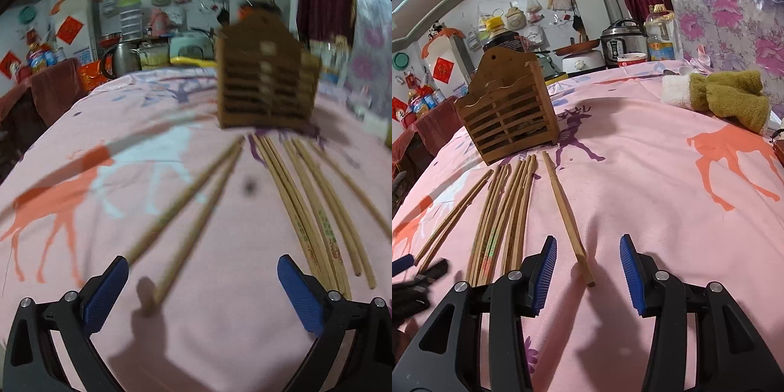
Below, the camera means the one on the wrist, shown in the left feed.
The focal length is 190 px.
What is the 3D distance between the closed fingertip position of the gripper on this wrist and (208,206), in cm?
4.7

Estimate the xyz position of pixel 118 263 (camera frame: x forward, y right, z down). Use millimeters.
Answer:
(97, -46, 39)

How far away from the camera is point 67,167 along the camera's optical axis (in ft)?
0.64

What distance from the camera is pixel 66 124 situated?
32.8cm

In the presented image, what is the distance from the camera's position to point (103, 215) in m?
0.16

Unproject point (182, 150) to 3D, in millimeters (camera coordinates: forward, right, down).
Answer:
(219, -17, -55)

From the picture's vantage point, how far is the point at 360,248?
0.12m

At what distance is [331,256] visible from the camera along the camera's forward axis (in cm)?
11.9

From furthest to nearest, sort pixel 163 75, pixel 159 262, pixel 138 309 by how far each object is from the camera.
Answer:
pixel 163 75 > pixel 159 262 > pixel 138 309

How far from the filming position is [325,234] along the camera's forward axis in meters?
0.13

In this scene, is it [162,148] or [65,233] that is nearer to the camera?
[65,233]

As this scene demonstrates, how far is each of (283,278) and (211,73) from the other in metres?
0.60

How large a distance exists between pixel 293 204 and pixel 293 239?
0.129 ft

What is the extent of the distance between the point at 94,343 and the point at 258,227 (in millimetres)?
159

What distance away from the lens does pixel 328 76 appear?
513 mm

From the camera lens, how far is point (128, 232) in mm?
148

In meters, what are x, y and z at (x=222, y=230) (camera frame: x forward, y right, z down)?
(0.147, 0.021, 0.028)

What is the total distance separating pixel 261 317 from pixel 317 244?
0.08 m

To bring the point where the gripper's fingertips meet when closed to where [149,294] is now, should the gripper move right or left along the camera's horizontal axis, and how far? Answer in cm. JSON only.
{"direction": "left", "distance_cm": 3.8}

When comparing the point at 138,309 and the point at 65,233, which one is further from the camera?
the point at 65,233

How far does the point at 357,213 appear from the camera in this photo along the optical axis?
145 mm

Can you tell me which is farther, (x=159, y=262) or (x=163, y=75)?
(x=163, y=75)

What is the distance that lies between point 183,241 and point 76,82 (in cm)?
216.4

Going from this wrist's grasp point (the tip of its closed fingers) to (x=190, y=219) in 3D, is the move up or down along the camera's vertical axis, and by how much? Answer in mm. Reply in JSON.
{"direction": "up", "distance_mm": 21}

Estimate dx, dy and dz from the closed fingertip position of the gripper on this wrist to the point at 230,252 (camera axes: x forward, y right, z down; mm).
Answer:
(5, 20, 1)

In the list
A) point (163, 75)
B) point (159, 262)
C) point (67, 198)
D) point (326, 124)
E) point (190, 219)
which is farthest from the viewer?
point (163, 75)

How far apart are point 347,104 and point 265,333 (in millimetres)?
619
